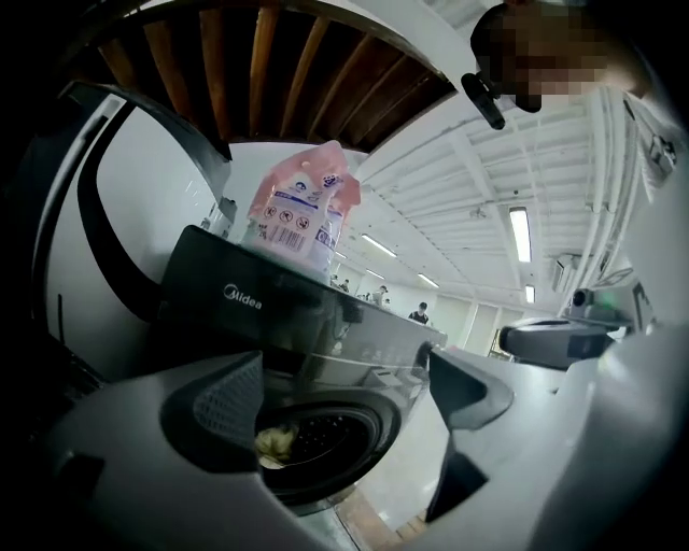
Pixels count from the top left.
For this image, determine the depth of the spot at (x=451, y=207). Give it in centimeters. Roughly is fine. 206 centimeters
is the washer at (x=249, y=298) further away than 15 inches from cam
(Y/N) N
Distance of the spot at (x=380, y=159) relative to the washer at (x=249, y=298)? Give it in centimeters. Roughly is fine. 202 centimeters
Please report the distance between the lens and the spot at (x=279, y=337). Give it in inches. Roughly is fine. 7 inches
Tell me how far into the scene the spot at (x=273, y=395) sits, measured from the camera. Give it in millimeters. 182 millimeters
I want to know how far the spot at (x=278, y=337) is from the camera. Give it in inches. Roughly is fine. 7 inches
